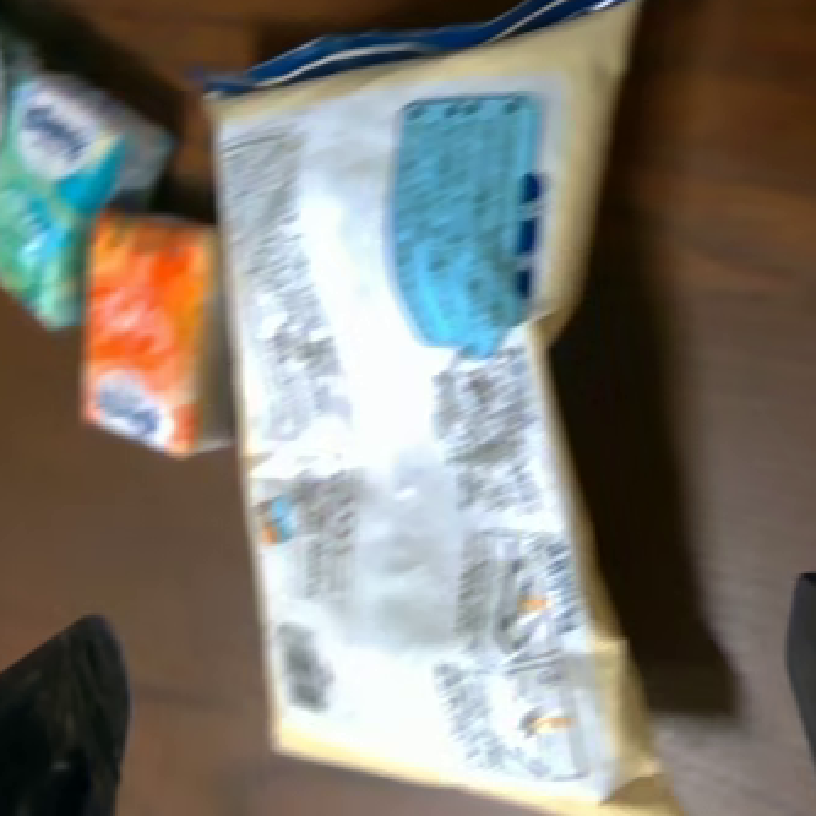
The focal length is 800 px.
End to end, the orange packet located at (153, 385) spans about 3 inches.
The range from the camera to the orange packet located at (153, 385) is 10 inches.
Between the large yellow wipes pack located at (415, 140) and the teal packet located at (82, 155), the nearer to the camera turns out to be the large yellow wipes pack.
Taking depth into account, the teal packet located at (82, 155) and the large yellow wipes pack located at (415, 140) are 5 inches apart.
